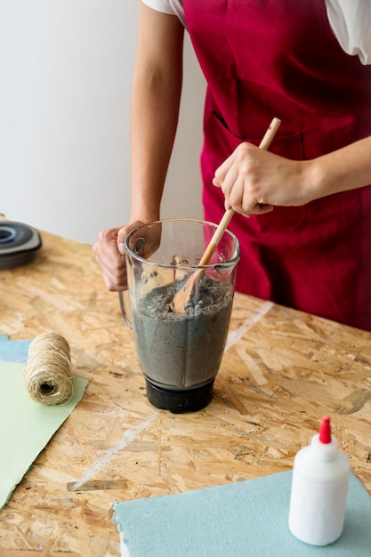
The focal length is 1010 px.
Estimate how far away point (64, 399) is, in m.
1.25
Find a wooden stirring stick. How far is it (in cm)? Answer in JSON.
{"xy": [217, 236], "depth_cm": 122.3}
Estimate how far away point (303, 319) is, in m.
1.44
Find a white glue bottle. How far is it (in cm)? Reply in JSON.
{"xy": [318, 489], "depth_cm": 102.5}
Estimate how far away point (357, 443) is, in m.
1.19
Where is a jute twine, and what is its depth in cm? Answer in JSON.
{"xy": [49, 369], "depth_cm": 123.9}
